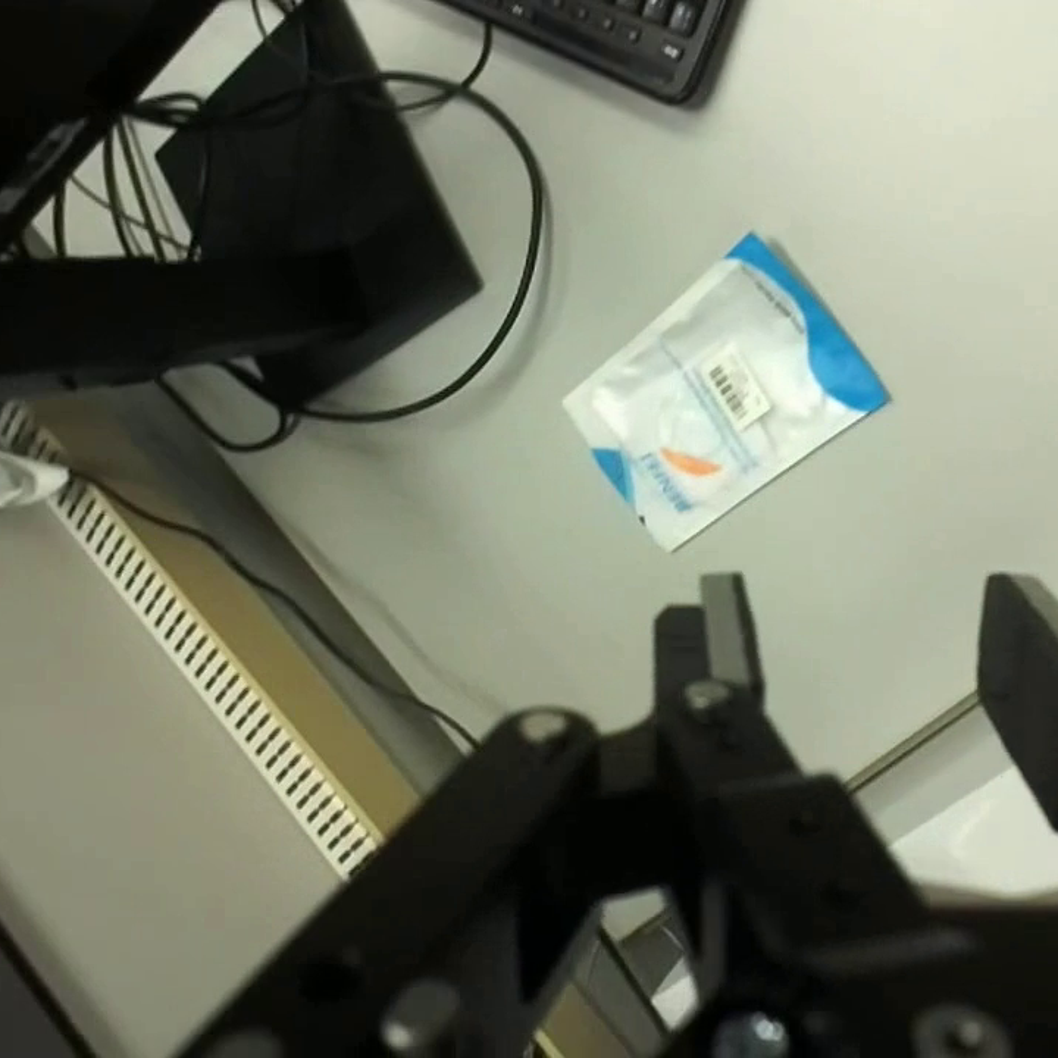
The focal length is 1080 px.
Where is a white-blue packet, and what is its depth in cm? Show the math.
Location: (739, 384)
Edge pixels: (658, 319), (780, 474)
Apparent size = √((780 − 658)² + (474 − 319)²) = 197 px
True size ≈ 13.5 cm
Depth = focal length × true size / apparent size = 1080 × 13.5 / 197 = 74.0 cm
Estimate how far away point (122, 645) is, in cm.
81.5
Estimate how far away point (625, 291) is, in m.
0.750
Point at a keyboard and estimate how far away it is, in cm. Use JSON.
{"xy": [667, 53], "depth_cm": 67.1}
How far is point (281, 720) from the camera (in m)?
0.802
